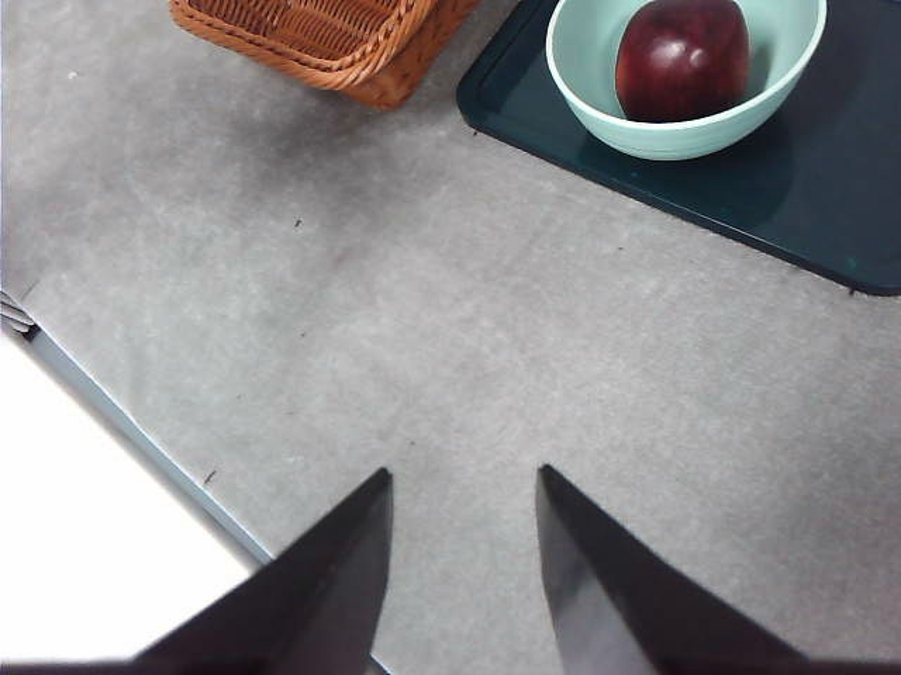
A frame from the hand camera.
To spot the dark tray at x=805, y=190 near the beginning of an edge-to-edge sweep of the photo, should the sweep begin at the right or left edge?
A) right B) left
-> A
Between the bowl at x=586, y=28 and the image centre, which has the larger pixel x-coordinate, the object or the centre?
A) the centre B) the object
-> B
